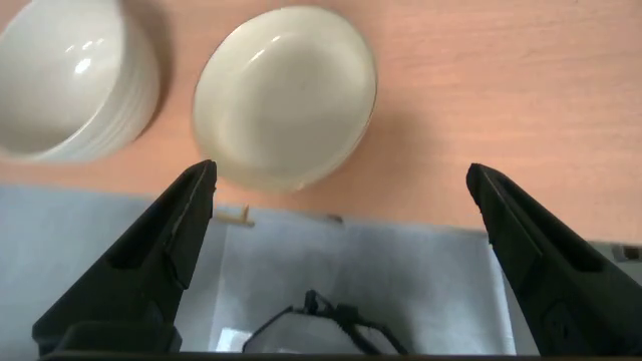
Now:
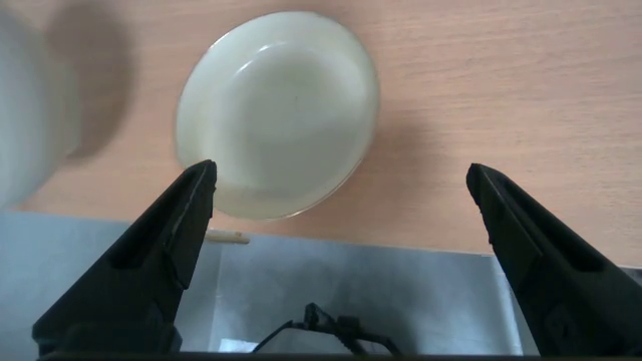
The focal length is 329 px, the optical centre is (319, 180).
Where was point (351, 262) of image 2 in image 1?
[351, 252]
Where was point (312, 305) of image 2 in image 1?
[312, 291]
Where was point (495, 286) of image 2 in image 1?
[490, 278]
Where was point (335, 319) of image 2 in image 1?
[334, 306]
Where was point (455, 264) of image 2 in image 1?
[452, 256]
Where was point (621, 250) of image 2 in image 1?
[585, 223]
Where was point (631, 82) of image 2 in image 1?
[603, 77]
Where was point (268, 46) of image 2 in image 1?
[279, 37]
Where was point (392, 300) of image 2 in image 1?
[390, 290]
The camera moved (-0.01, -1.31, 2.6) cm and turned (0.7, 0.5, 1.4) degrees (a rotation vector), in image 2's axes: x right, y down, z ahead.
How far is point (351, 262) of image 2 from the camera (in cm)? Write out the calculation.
In image 1: (351, 252)
Lens distortion: small
Corrected for the turn = (351, 252) rotated by (-0.7, -0.5, -1.4) degrees = (350, 255)
Disparity in y = 255 - 262 = -7 px, too small to triangulate
Depth: about 95.6 cm
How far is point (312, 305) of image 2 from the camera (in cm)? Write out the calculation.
In image 1: (312, 291)
Lens distortion: small
Corrected for the turn = (312, 291) rotated by (-0.7, -0.5, -1.4) degrees = (312, 296)
Disparity in y = 296 - 305 = -9 px, too small to triangulate
Depth: about 94.9 cm
